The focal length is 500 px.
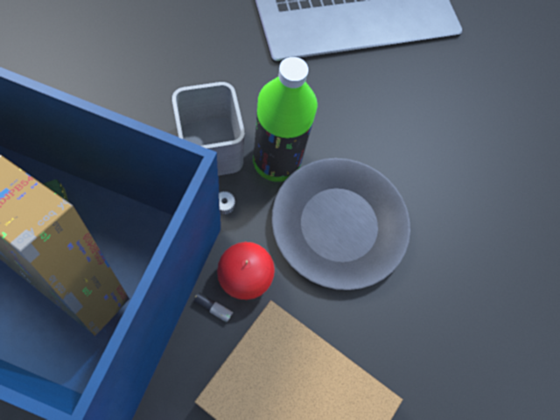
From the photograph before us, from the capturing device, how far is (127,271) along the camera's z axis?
645 mm

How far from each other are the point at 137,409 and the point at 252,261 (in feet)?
0.719

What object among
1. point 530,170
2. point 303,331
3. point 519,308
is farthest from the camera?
point 530,170

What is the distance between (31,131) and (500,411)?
66.5 centimetres

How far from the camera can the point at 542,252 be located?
0.710m

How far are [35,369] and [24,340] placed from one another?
0.123 feet

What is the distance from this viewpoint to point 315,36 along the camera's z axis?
799 millimetres

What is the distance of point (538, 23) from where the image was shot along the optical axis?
2.849 feet

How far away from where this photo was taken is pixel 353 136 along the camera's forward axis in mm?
752

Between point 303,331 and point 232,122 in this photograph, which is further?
point 232,122

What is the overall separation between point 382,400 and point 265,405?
0.445 feet

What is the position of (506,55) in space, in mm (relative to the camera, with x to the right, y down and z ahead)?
(376, -257, 835)

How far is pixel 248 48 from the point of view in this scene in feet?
2.604

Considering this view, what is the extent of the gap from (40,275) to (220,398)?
0.814 ft

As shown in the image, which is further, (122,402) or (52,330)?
(52,330)

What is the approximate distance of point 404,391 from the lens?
624mm

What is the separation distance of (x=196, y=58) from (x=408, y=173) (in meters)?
0.368

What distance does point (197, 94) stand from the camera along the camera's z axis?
0.671 meters

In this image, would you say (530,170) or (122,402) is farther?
(530,170)

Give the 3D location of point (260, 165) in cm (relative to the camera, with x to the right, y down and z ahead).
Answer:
(-2.7, -6.1, 69.1)

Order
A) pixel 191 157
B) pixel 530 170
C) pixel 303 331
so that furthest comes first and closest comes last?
pixel 530 170 → pixel 303 331 → pixel 191 157

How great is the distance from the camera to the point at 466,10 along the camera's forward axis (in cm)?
86.4

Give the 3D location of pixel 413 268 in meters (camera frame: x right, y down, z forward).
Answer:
(0.182, 0.079, 0.684)
